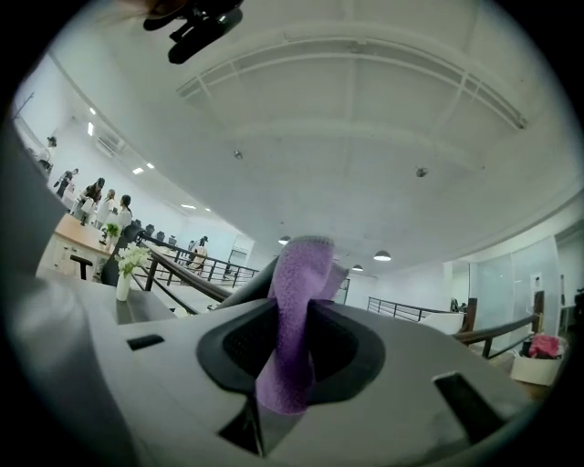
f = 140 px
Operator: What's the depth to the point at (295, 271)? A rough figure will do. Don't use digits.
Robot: Ten centimetres.
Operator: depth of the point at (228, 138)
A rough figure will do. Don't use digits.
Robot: Two hundred forty-five centimetres.
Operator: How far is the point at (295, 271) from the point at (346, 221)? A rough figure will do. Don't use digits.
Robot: Four hundred twenty-seven centimetres.
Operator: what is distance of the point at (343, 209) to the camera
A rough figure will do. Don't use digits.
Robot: Three hundred sixty-eight centimetres.
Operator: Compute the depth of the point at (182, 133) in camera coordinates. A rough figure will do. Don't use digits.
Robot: One hundred seventy-five centimetres.
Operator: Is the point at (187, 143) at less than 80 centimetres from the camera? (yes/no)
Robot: No.
